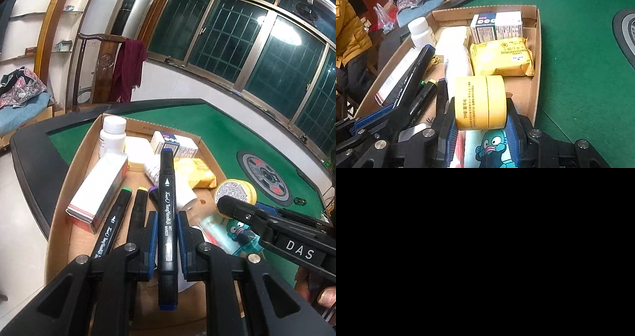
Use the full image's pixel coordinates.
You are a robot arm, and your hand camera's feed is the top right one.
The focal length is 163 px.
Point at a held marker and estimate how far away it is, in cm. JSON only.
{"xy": [414, 73], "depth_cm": 14.9}
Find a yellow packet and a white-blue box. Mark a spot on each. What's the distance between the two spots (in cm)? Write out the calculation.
Yellow packet: pixel (501, 58), depth ≈ 18.5 cm
White-blue box: pixel (497, 25), depth ≈ 22.2 cm
Offset across the image ≈ 4.5 cm
Depth offset = 22.2 - 18.5 = 3.7 cm
Straight-line distance = √(offset across the image² + depth offset²) = √(4.5² + 3.7²) = 5.8 cm
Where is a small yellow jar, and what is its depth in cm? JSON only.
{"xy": [480, 102], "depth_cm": 9.8}
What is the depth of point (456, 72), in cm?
17.8
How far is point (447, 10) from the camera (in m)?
0.29
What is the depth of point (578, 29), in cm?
23.2
